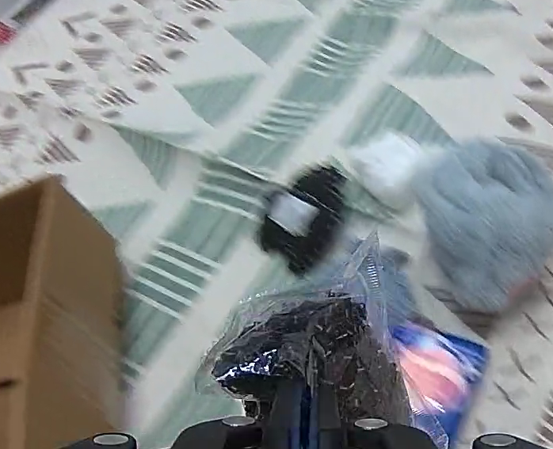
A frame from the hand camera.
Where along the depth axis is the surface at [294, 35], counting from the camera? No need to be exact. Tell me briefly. Roughly 51 cm.
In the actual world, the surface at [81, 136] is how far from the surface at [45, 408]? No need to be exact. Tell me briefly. 30 cm or so.
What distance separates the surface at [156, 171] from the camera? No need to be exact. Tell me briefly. 45 cm or so.
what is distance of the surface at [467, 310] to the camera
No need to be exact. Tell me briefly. The surface at [467, 310] sits about 32 cm away.
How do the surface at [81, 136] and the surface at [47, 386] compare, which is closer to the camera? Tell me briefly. I'd say the surface at [47, 386].
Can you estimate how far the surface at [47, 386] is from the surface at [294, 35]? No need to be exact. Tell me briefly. Around 38 cm, point to point.
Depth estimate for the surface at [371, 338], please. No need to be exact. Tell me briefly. Around 13 cm.
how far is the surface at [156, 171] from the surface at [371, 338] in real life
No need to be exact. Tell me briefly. Estimated: 34 cm.
